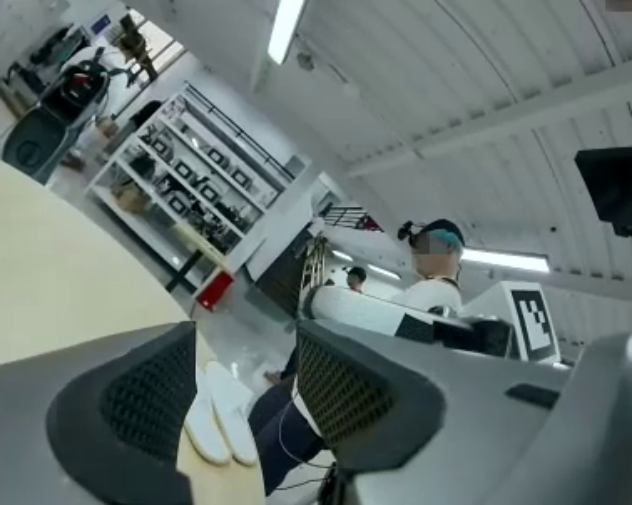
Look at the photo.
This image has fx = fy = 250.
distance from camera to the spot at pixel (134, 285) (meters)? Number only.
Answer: 0.61
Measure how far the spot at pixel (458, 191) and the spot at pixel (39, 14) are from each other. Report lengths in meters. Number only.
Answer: 6.37
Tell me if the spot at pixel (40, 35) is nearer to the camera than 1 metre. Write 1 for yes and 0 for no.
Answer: 0
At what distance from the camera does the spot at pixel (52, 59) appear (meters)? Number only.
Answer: 2.00
